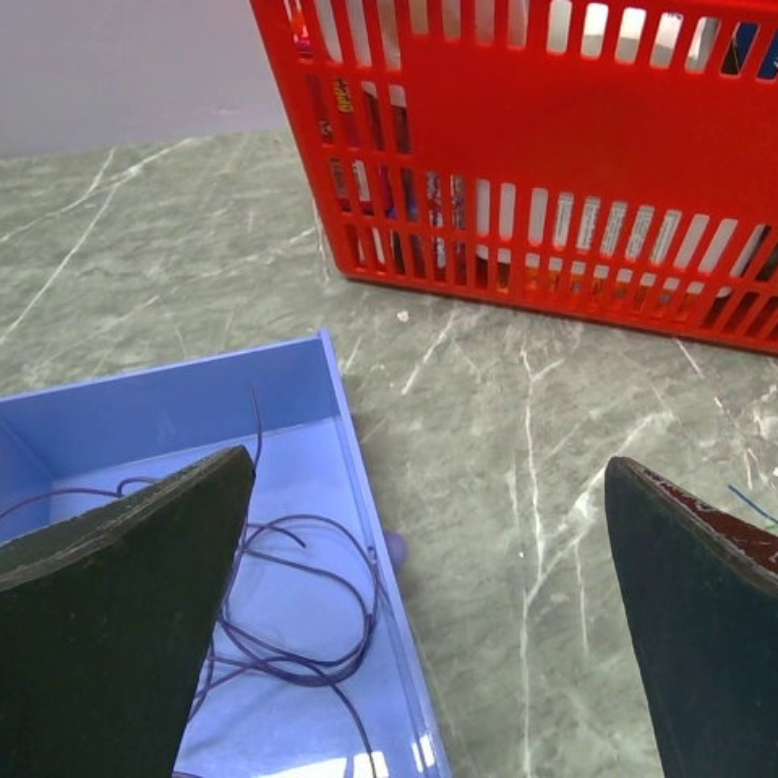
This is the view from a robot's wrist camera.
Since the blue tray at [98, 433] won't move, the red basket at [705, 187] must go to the left in the image to meet it.
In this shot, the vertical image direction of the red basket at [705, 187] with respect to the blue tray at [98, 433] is up.
